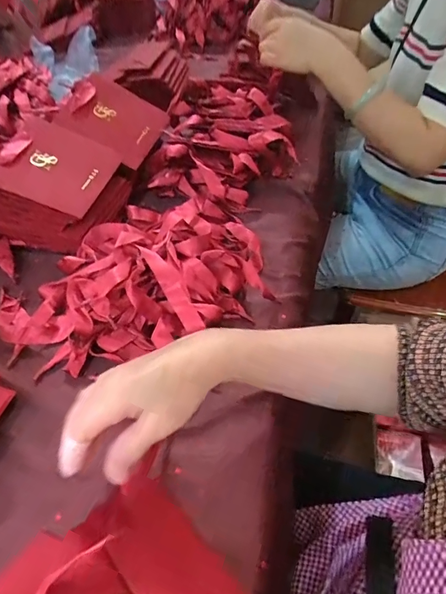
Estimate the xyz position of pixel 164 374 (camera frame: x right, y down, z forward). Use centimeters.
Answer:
(-4.4, 5.9, 29.8)

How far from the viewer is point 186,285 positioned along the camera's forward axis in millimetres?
437

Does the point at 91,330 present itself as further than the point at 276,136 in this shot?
No

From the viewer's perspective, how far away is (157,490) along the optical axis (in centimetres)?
34.6

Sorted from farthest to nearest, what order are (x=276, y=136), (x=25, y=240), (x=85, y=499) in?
(x=276, y=136), (x=25, y=240), (x=85, y=499)

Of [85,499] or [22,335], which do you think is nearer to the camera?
[85,499]

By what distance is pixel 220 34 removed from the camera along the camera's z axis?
3.225ft

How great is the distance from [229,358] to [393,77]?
663mm

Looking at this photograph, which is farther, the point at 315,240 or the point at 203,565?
the point at 315,240

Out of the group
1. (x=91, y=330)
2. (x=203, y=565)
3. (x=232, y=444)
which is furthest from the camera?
(x=91, y=330)

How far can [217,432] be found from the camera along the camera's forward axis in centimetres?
39.5

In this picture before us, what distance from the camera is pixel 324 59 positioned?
71.8 cm

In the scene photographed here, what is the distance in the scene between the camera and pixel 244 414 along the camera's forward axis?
0.405m

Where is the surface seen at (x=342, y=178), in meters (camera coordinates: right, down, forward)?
(0.311, -0.310, 1.035)

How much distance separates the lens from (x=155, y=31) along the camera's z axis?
3.769 ft

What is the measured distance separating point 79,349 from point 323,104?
0.650 meters

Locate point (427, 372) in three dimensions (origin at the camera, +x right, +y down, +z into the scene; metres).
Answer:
(0.164, 0.061, 0.319)

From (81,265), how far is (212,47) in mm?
822

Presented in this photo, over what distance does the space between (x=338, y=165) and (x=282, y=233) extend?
22.21 inches

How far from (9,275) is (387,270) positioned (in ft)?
2.331

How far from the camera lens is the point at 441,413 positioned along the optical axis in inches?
12.94

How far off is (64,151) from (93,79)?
0.163m

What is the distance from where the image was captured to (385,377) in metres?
0.346
